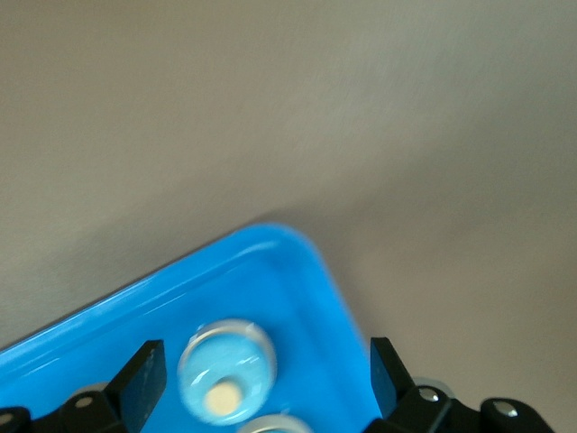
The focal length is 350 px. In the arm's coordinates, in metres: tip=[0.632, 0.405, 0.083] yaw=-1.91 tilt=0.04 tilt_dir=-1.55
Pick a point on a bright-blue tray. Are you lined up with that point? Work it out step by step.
Bright-blue tray: at (263, 275)
Spot straight below the gripper: (269, 291)
Error right in the picture: about -0.003 m
Error up in the picture: about 0.012 m
Picture right, in the arm's axes = (cos(yaw), sin(yaw)) = (cos(-1.91), sin(-1.91)) = (-0.333, -0.943)
Picture up, in the arm's axes = (-sin(yaw), cos(yaw)) = (0.943, -0.333)
Move = error right * picture right + error up * picture up = -0.003 * (-0.333, -0.943) + 0.012 * (0.943, -0.333) = (0.012, -0.001) m
Goal = tip + move = (0.632, 0.405) + (0.012, -0.001) = (0.644, 0.404) m
Length of the move = sqrt(0.012^2 + (-0.001)^2) = 0.012 m
Lined up (within 0.02 m)? 0.012 < 0.02, so yes
